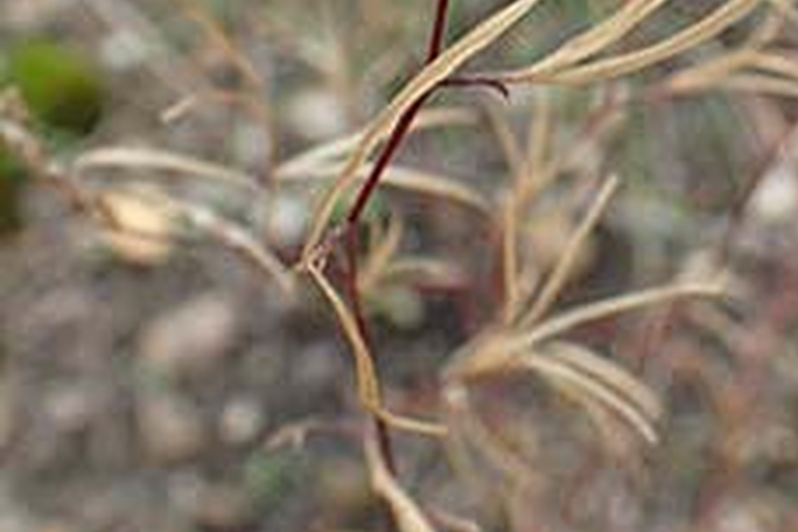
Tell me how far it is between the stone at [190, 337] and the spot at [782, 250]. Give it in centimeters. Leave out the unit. 6.9
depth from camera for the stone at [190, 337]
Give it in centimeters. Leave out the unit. 32.9
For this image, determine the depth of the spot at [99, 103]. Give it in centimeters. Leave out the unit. 35.3
